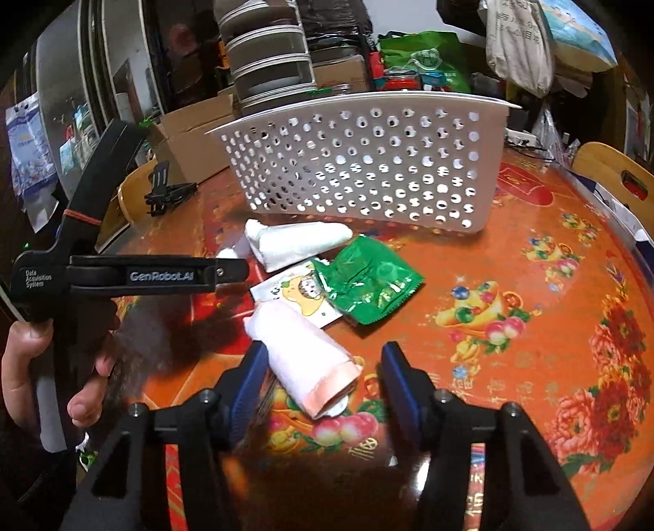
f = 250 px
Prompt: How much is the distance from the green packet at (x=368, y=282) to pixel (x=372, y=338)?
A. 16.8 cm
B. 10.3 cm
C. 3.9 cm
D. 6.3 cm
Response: C

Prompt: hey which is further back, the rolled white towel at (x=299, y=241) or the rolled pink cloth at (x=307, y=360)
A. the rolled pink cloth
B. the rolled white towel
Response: B

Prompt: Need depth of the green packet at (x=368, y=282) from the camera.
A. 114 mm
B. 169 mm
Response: B

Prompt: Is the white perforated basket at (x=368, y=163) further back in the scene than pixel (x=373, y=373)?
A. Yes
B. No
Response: A

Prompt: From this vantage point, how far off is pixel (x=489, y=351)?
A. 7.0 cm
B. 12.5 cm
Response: B

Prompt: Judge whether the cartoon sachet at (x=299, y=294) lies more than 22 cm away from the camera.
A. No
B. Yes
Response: A

